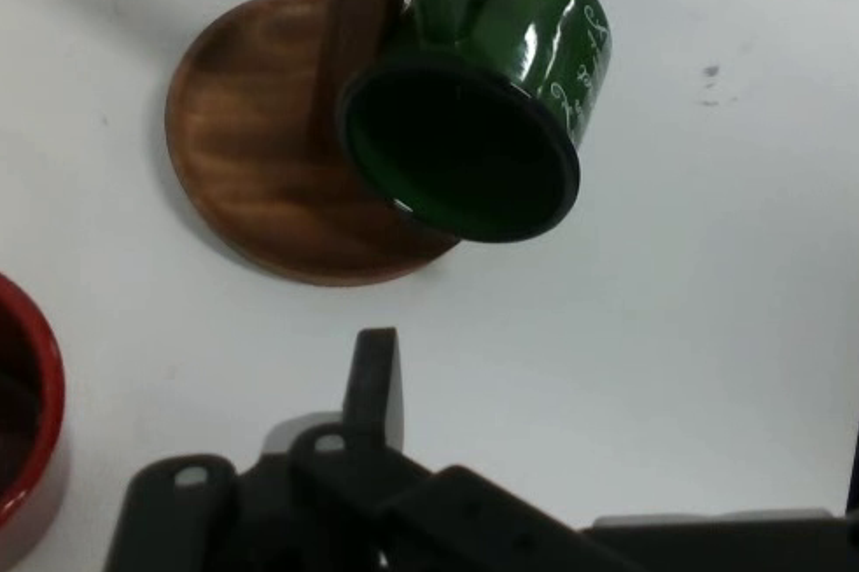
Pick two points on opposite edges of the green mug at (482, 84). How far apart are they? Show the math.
Physical size ~ 7.4 cm
Endpoints: (392, 39), (583, 135)
Size in pixels = sqrt((583 - 392)**2 + (135 - 39)**2) = 214 px
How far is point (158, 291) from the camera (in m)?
0.418
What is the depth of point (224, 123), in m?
0.446
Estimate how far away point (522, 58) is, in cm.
34.9
